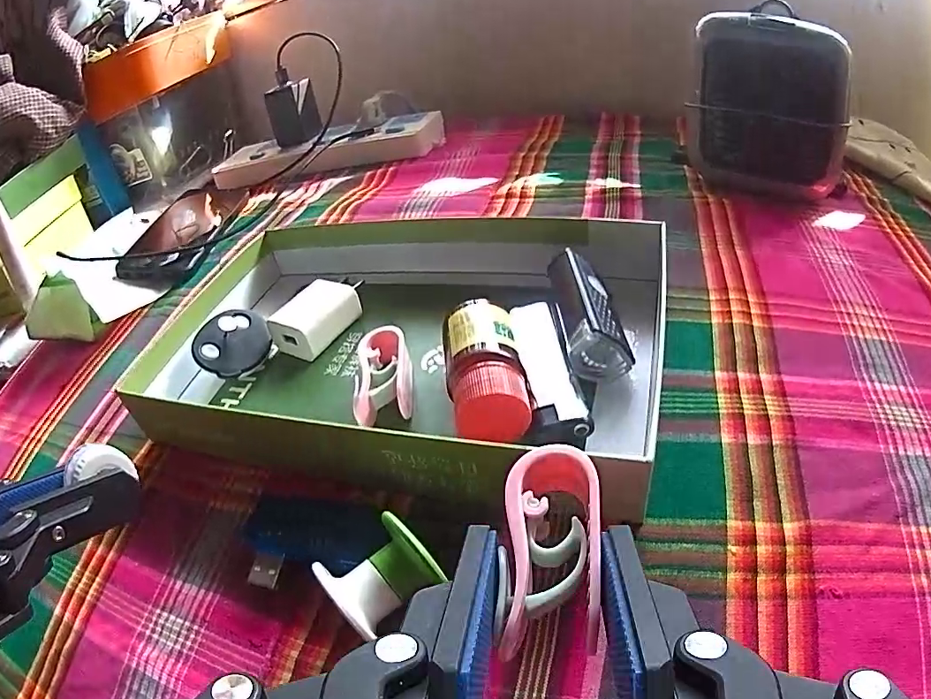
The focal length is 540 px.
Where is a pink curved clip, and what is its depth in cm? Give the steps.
Pixel: (381, 358)
Edges: (355, 376), (412, 376)
Size in the image = 412 - 355 = 57 px
Real size ~ 2.4 cm
Depth = focal length * real size / size in the image = 540 * 2.4 / 57 = 22.7 cm
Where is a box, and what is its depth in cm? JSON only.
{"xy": [415, 254], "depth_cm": 28.6}
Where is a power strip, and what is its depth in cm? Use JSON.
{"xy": [415, 134], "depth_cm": 43.8}
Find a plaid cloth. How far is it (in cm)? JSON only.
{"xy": [881, 482], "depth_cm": 17.8}
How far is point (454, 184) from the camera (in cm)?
39.5
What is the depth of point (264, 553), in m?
0.17
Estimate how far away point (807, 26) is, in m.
0.26
